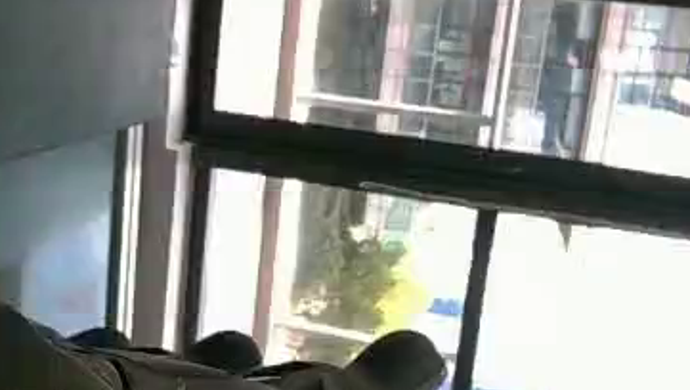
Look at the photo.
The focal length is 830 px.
Estimate, in the real 3D scene, the distance from the spot at column 312, row 310 to the spot at column 503, row 318. A rough figure will do.
Answer: 0.6 m
Given 4 m, is the spot at column 302, row 37 nearer the camera than that? (yes/no)
Answer: Yes
Please report the distance between the lens and the spot at column 503, row 318. A rough figure will do.
Answer: 2.8 m
